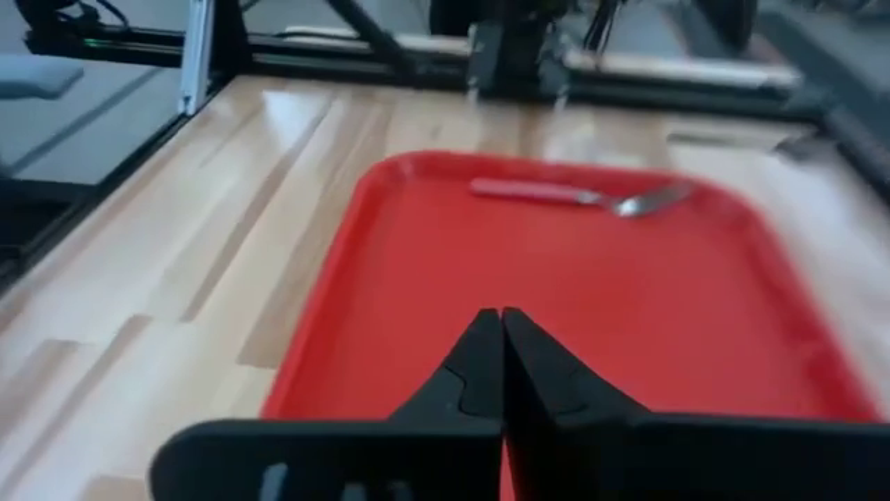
**Question:** How far off is the handle from the hand's fingertips? Measure in cm. No need to be exact.
**Answer:** 33

**Question:** lateral offset of the tray lip located at (860, 390) from the gripper fingers? Measure in cm. No need to be exact. Count right as positive.
**Answer:** +23

**Question:** Need the vertical delta between the gripper's pointing axis and the tray lip located at (860, 390) in gripper coordinates. Measure in cm. No need to be exact. Count down as positive.
**Answer:** +11

**Question:** What is the depth gap between the gripper fingertips and the tray lip located at (860, 390), along the approach direction only? Measure in cm. No need to be exact.
**Answer:** 12

